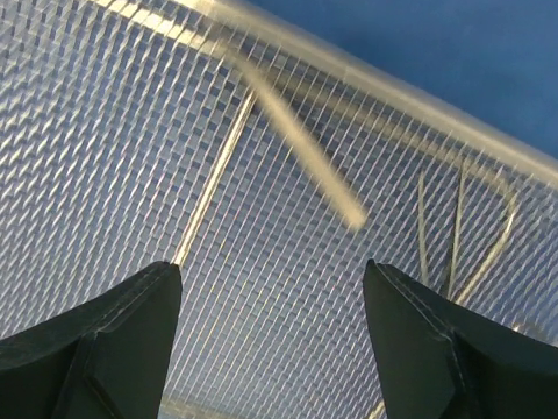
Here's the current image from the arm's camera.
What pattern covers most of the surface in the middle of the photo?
It has a repeating grid of small openings, like a metal mesh.
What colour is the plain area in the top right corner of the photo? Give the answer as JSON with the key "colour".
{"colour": "blue"}
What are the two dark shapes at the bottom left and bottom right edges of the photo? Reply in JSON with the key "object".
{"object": "gripper fingers"}
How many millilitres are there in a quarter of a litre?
There are 250 millilitres in a quarter of a litre.
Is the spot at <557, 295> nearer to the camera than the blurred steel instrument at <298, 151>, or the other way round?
The blurred steel instrument at <298, 151>.
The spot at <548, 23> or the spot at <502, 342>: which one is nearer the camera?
The spot at <502, 342>.
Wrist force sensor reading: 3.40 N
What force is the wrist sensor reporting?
The wrist sensor is reporting 3.40 N.
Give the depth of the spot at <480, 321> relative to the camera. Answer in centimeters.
9.3 cm.
